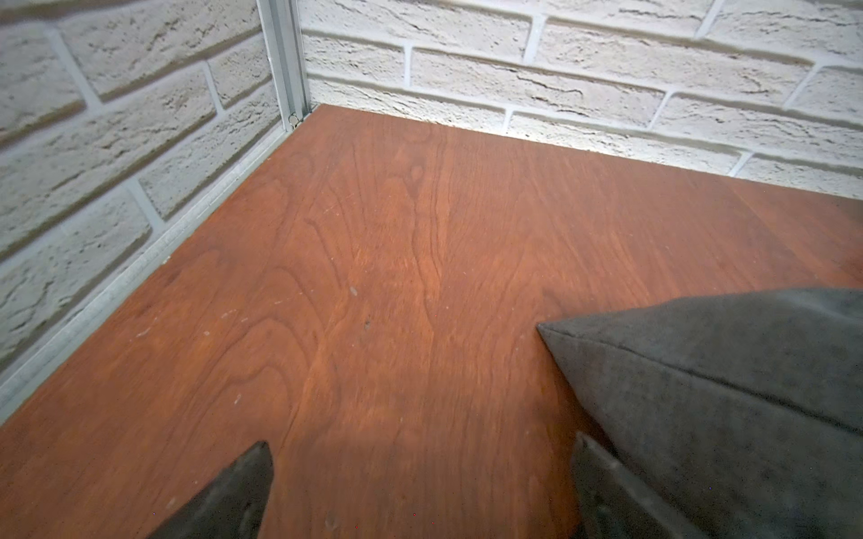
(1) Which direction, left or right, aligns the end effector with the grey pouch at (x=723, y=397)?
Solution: right
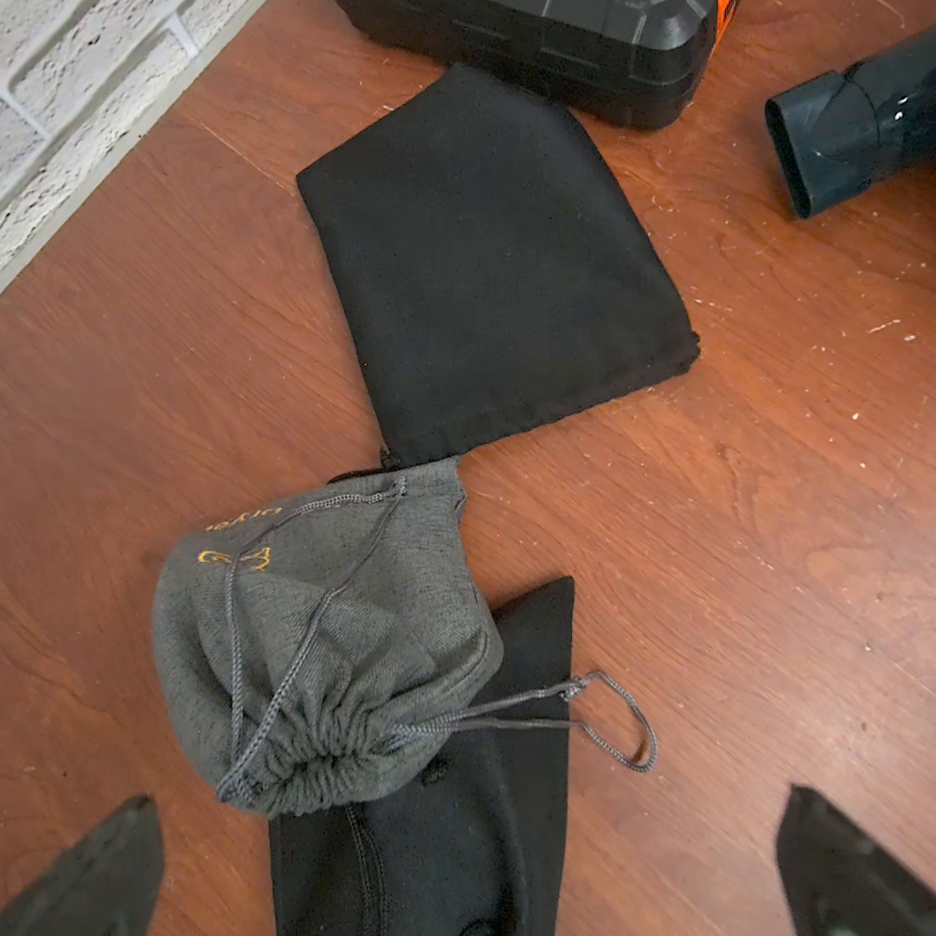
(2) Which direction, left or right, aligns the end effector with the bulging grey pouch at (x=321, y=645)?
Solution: left
